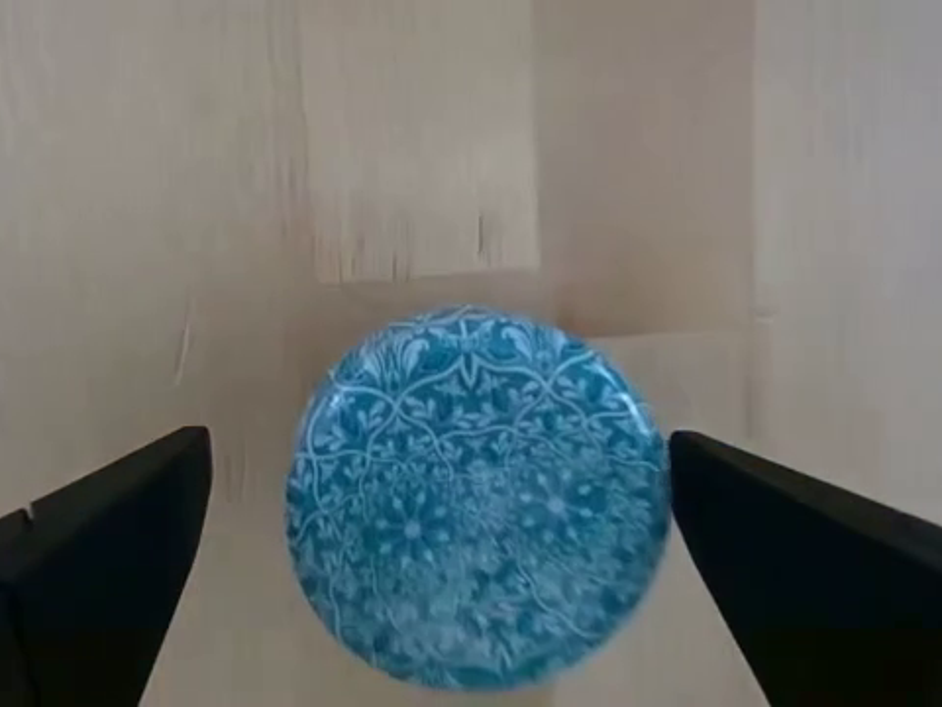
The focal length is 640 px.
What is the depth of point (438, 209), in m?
0.133
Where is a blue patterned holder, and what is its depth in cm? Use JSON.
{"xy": [481, 497], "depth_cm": 9.6}
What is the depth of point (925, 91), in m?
0.137
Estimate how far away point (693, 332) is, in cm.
13.9
